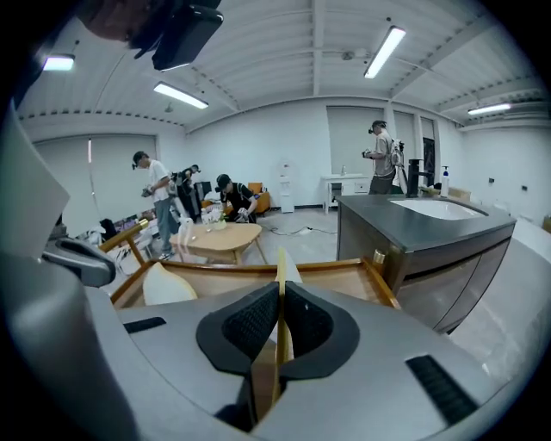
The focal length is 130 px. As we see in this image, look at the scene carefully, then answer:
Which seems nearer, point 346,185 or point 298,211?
point 346,185

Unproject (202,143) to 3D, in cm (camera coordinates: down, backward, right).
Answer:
(-225.7, -313.8, -229.6)

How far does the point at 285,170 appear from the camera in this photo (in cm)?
283.9

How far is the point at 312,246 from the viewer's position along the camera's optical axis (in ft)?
5.215

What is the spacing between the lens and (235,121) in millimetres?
2818

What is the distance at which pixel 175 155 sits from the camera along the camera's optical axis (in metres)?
2.846

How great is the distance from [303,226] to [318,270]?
194.8 centimetres

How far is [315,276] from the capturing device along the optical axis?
0.256m

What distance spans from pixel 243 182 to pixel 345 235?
10.744 ft

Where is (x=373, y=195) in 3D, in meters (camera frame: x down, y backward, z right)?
(-0.120, -0.551, 0.446)

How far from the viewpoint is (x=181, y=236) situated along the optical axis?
0.966 meters

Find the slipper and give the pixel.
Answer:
[281,258]

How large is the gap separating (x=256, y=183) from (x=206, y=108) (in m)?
2.391

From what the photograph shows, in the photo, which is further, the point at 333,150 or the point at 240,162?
the point at 240,162

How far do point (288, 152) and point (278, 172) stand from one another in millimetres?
557

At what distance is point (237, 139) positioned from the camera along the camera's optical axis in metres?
2.978

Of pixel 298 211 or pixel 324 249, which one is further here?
pixel 298 211

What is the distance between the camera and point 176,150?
9.354 ft
